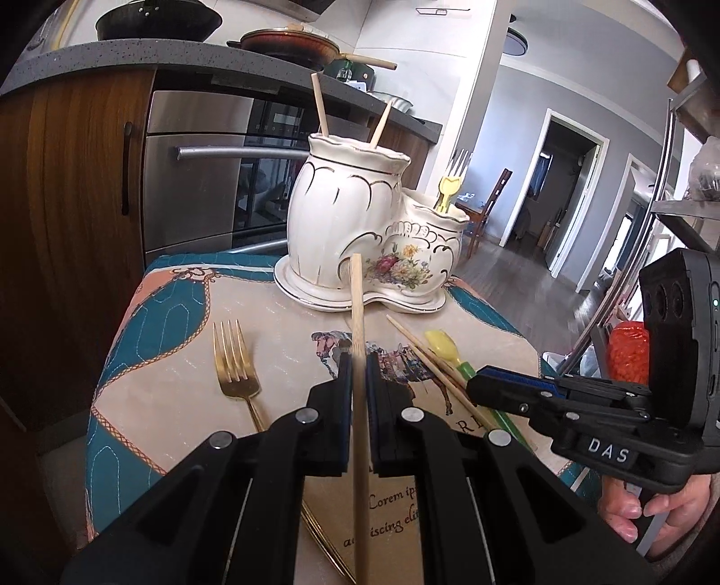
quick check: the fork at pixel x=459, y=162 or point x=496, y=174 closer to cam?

the fork at pixel x=459, y=162

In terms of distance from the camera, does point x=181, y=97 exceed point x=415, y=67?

no

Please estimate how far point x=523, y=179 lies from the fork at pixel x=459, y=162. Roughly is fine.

3.5 metres

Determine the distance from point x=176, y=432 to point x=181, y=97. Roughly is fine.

0.5 metres

